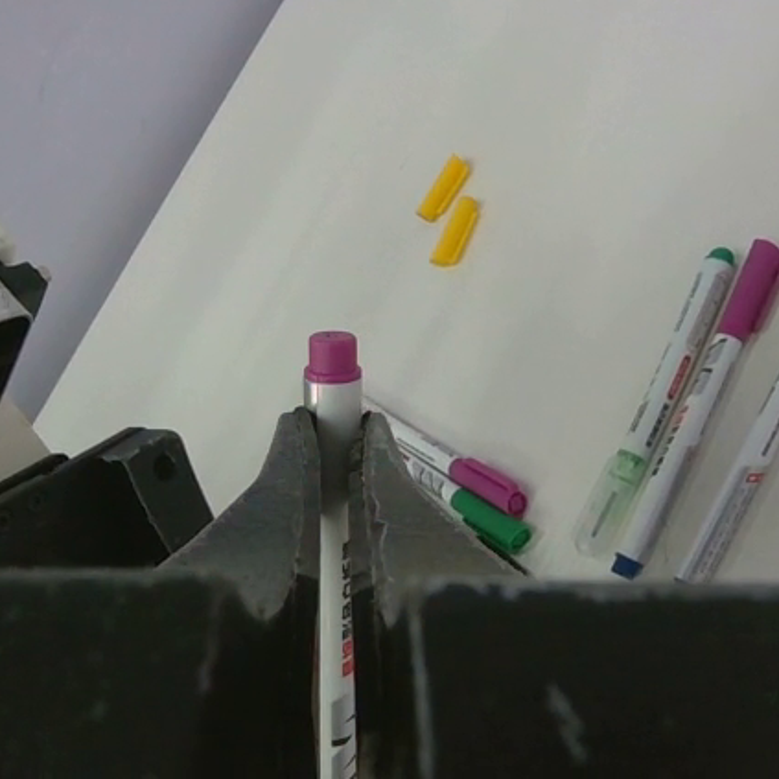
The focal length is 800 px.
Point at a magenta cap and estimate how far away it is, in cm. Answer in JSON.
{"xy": [761, 273], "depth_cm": 30.1}
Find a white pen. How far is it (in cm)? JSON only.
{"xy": [614, 488], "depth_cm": 30.9}
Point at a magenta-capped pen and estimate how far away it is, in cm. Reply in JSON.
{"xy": [468, 470], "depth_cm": 35.8}
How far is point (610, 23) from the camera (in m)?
0.439
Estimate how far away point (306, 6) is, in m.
0.748
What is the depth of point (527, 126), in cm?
44.8
